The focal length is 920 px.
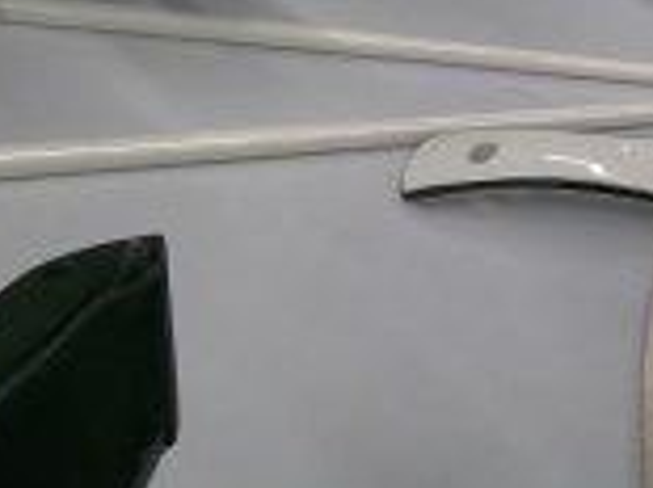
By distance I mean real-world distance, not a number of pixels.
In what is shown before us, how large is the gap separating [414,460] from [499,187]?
2.18 inches

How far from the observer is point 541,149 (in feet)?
0.577

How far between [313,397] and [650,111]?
9.2 cm

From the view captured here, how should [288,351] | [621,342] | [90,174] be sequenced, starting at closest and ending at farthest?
[621,342] < [288,351] < [90,174]

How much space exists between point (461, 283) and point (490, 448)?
0.035 m

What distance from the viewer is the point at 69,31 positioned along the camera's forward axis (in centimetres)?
26.9

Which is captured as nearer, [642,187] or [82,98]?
[642,187]

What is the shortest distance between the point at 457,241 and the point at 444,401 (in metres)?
0.036

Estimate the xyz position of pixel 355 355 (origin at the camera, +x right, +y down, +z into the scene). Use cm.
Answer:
(0.6, 2.1, 17.5)

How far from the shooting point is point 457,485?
0.504 ft

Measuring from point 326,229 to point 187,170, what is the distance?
1.65 inches

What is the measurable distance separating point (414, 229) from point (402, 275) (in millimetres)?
12

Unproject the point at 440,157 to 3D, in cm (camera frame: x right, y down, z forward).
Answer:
(2.4, -1.8, 19.0)

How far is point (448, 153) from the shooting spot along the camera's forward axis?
0.619 ft

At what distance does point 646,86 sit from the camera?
0.196 meters

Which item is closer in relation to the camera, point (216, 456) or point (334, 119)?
point (216, 456)

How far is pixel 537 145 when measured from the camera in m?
0.177

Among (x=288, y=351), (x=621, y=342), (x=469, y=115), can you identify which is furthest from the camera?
(x=469, y=115)

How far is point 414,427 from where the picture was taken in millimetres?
163

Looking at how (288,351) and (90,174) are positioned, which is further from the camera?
(90,174)

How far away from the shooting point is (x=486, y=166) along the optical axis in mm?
179

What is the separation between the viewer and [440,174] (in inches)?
7.37

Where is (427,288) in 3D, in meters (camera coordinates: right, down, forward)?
(0.020, 0.009, 0.180)
